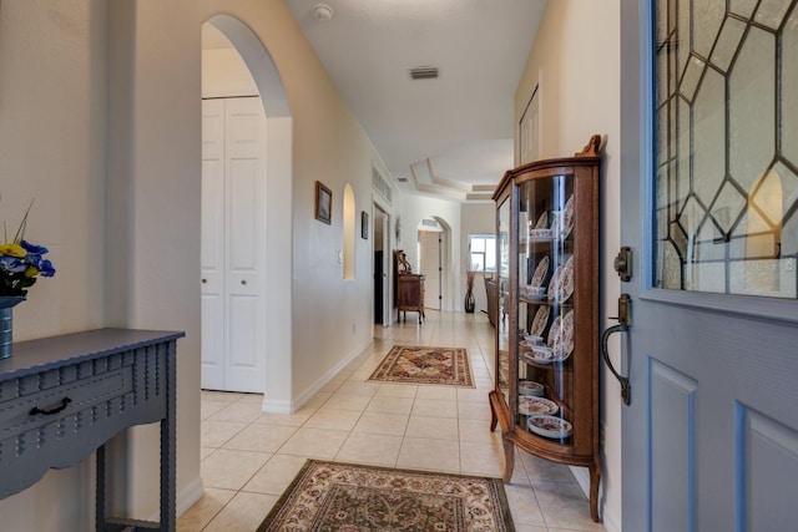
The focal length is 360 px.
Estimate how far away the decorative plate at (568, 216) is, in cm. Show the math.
Edge pixels: (570, 195), (566, 237)
Real size ≈ 19.9 cm
Apparent size = sqrt((570 - 566)^2 + (237 - 195)^2) = 42 px
Distance from the camera = focal length * real size / apparent size = 360 * 19.9 / 42 = 170.6 cm
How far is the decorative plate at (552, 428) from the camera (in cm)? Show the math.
Edge pixels: (527, 422), (572, 431)
Real size ≈ 21.5 cm
Apparent size = sqrt((572 - 527)^2 + (431 - 422)^2) = 46 px
Distance from the camera = focal length * real size / apparent size = 360 * 21.5 / 46 = 168.3 cm
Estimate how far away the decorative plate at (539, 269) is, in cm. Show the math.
Edge pixels: (547, 255), (534, 286)
Real size ≈ 17.7 cm
Apparent size = sqrt((547 - 534)^2 + (286 - 255)^2) = 34 px
Distance from the camera = focal length * real size / apparent size = 360 * 17.7 / 34 = 187.4 cm
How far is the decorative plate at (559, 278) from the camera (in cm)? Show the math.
Edge pixels: (567, 256), (566, 300)
Real size ≈ 20.5 cm
Apparent size = sqrt((567 - 566)^2 + (300 - 256)^2) = 44 px
Distance from the camera = focal length * real size / apparent size = 360 * 20.5 / 44 = 167.7 cm
